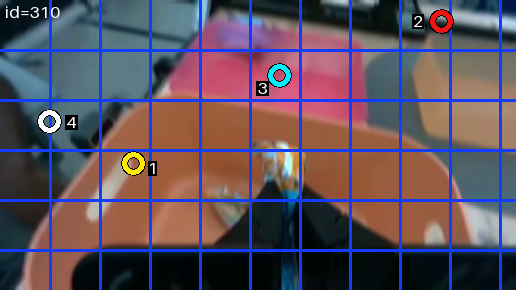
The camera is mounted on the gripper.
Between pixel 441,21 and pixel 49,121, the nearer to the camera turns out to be pixel 441,21.
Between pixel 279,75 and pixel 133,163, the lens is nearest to pixel 133,163.
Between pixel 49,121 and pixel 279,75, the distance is 1.49m.
